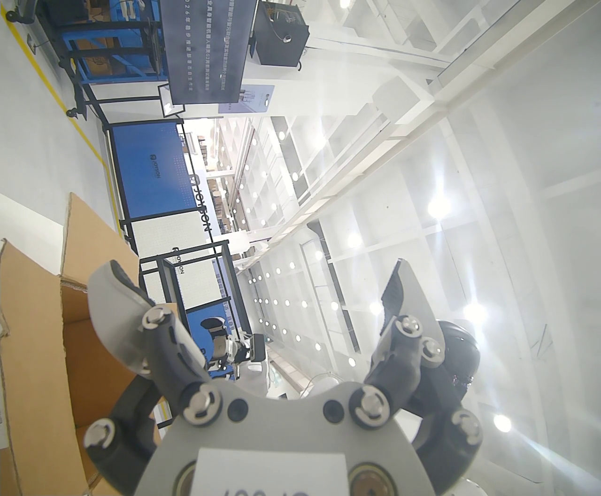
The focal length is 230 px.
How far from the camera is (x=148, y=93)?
2.917 metres

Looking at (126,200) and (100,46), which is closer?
(100,46)

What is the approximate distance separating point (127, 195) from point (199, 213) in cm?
98.0

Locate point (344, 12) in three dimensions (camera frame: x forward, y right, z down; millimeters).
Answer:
(3195, 885, -3677)

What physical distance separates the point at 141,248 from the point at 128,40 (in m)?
2.334

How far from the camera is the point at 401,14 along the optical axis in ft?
9.756

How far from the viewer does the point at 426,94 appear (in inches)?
103.55

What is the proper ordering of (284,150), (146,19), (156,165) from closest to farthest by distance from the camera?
(146,19) < (156,165) < (284,150)

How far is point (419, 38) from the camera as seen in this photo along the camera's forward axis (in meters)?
3.046

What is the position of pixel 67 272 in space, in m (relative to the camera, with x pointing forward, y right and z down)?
(0.258, -0.266, 0.024)

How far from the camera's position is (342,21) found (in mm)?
3270

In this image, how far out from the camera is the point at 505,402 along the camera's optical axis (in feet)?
8.714

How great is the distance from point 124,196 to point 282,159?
3310mm

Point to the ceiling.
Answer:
(422, 140)

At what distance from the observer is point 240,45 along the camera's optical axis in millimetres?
2107

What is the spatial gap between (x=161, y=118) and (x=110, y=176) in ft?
3.819

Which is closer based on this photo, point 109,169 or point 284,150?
point 109,169

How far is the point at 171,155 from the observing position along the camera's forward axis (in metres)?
3.311
